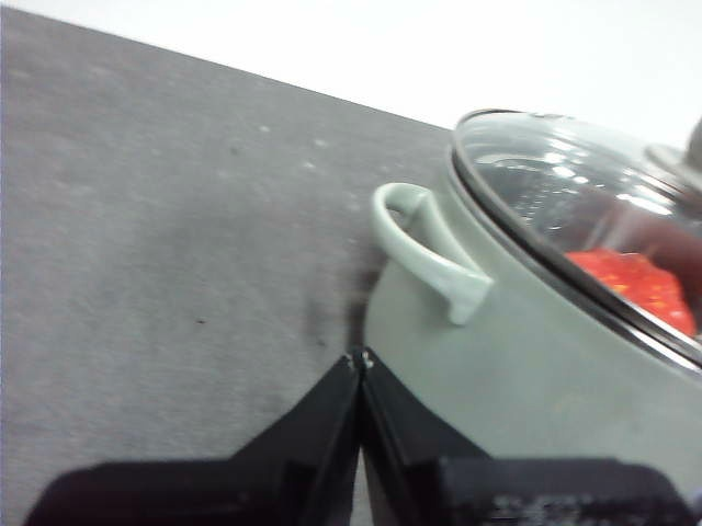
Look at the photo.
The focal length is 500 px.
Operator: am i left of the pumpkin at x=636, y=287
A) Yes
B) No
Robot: A
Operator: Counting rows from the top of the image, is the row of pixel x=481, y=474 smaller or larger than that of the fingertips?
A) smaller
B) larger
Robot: B
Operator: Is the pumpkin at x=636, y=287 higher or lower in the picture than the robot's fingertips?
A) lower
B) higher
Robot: B
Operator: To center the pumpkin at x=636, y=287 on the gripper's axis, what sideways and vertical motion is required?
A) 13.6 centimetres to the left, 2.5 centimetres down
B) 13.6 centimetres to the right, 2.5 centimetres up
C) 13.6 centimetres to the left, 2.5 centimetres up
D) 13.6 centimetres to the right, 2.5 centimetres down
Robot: D
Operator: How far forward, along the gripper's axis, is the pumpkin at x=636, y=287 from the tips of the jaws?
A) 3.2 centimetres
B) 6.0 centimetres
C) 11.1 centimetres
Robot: C
